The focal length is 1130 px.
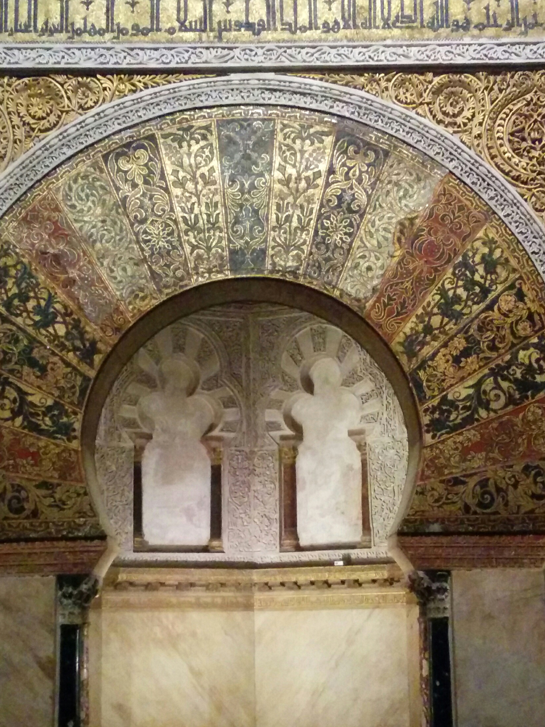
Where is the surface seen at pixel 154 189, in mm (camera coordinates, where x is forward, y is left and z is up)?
(4845, 504, 738)

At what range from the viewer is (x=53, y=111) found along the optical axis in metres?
4.89

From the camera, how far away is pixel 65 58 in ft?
16.1

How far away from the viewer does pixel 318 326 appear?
718cm

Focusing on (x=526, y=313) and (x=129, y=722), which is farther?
(x=129, y=722)

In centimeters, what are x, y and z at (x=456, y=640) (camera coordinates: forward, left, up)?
(450, -74, -111)

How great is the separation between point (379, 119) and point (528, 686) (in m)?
2.43

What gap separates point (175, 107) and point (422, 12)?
1142mm

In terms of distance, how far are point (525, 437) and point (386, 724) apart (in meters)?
2.70

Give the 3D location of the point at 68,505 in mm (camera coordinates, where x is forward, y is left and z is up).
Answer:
(4548, 830, -576)

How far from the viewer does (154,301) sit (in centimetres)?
475

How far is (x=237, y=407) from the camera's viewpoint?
717 centimetres

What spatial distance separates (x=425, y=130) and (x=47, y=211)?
5.38ft

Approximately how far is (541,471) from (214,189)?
1.80 meters

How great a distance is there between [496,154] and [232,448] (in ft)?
9.61

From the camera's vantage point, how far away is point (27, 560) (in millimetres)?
4524

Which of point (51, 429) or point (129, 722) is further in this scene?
point (129, 722)

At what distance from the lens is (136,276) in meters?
4.76

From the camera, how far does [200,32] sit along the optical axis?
4.95m

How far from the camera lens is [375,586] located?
6.77 m

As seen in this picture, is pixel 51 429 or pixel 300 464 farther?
pixel 300 464
